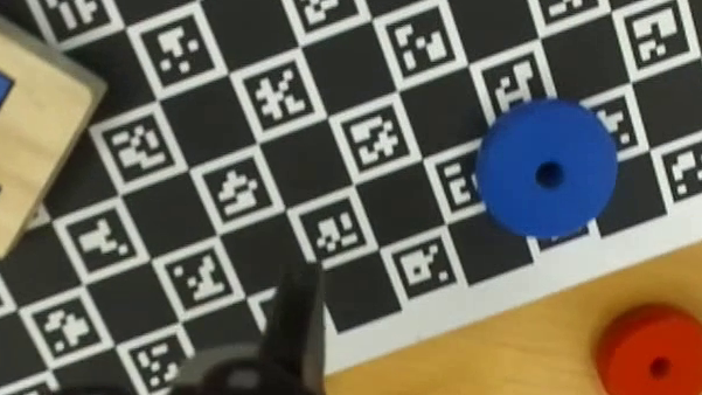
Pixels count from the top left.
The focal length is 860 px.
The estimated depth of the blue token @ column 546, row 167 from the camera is 23.1 centimetres.
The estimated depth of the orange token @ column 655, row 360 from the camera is 27.4 centimetres.
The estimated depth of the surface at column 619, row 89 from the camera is 22.8 centimetres.
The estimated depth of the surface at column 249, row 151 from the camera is 23.2 centimetres.
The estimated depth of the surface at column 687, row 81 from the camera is 22.8 centimetres.
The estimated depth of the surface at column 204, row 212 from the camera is 23.7 centimetres.
